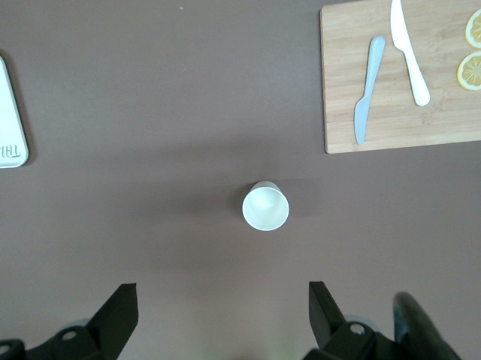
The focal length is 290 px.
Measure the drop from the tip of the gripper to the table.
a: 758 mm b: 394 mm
b: 394 mm
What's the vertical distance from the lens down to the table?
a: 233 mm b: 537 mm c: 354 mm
b: 537 mm
